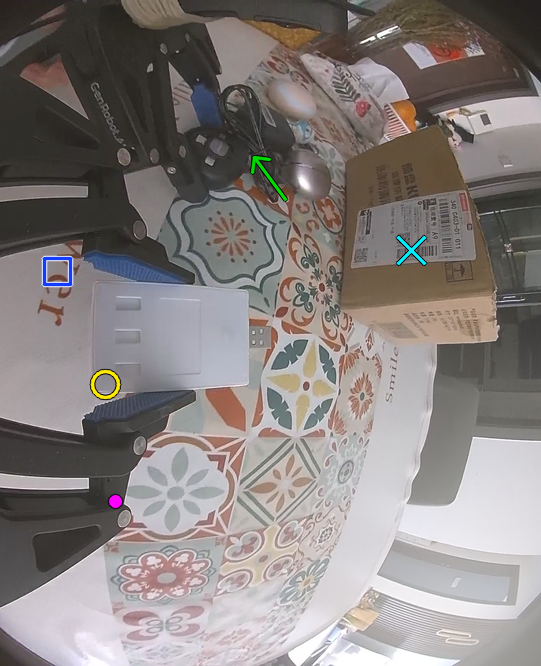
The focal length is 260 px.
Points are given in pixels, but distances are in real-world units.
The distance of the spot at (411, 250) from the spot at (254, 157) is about six inches.
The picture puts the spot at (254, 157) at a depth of seven inches.
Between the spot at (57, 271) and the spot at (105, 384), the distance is three inches.
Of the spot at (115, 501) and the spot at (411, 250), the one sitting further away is the spot at (411, 250).
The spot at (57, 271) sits four inches from the camera.
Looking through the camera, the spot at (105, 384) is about four inches away.
